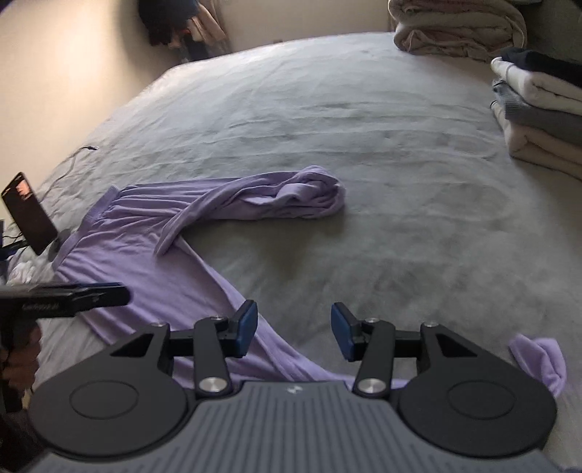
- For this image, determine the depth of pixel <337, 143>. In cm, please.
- Close to 39.0 cm.
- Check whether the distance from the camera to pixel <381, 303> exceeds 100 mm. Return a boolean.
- True
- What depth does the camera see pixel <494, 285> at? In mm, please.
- Maybe 192 mm.
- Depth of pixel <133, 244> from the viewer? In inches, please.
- 13.8 in or so.
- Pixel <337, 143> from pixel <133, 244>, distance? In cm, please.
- Around 33.9 cm, point to point.
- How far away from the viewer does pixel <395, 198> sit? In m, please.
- Roughly 0.290 m.
